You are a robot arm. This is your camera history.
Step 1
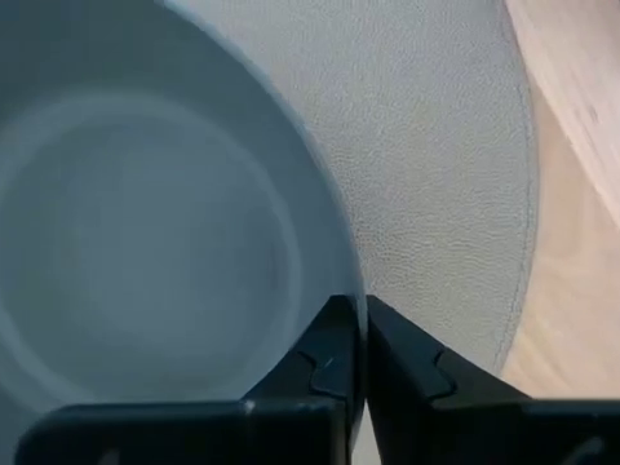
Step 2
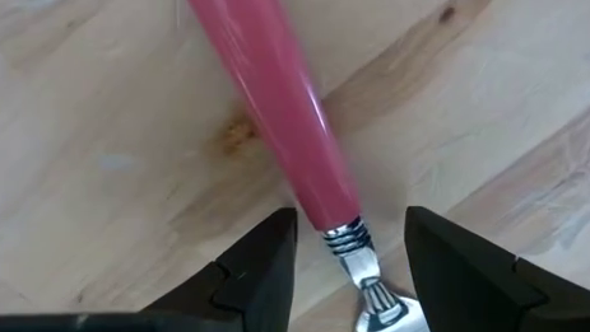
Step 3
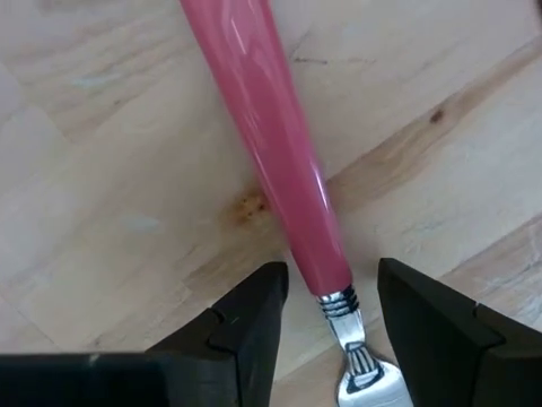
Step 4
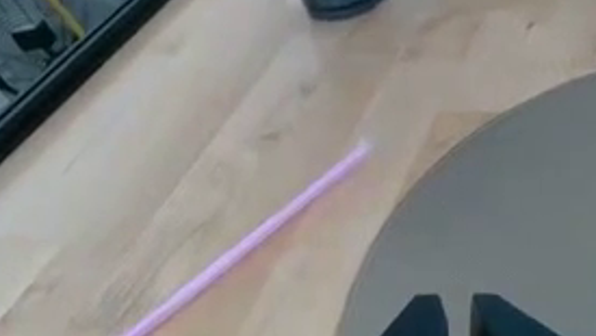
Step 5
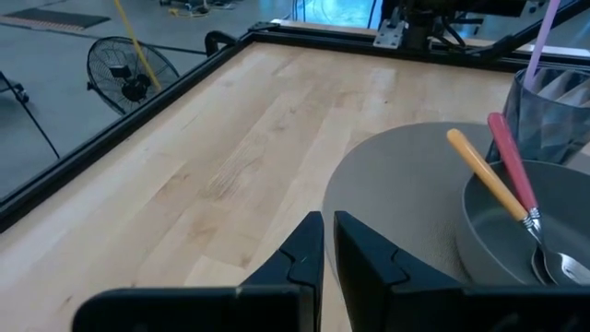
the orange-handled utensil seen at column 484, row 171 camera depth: 26 cm
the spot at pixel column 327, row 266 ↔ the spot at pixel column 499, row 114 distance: 22 cm
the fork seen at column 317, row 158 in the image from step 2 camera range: 9 cm
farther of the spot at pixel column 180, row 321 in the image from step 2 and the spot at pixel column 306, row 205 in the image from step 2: The spot at pixel column 306, row 205 in the image from step 2
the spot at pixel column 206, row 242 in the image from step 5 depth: 29 cm
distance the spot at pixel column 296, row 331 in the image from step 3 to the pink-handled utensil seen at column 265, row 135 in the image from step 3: 6 cm
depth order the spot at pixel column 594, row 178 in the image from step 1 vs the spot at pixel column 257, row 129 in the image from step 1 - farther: The spot at pixel column 594, row 178 in the image from step 1
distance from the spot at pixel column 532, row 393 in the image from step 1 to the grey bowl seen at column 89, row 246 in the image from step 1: 17 cm
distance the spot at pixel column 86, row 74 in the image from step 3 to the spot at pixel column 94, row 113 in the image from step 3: 1 cm
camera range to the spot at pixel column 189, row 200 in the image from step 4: 42 cm
